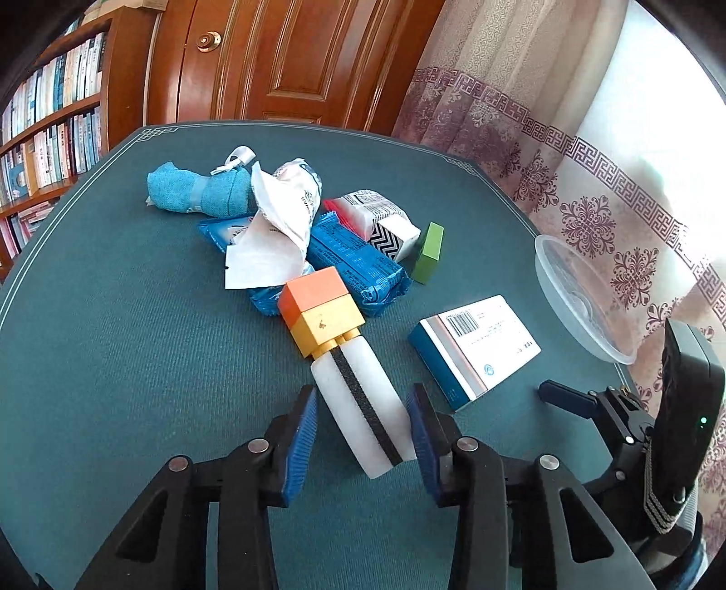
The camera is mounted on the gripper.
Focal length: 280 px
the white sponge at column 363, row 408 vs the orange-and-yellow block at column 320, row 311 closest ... white sponge
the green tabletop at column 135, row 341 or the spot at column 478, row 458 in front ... spot at column 478, row 458
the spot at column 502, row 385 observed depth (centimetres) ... 19.4
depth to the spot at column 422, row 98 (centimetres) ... 51.1
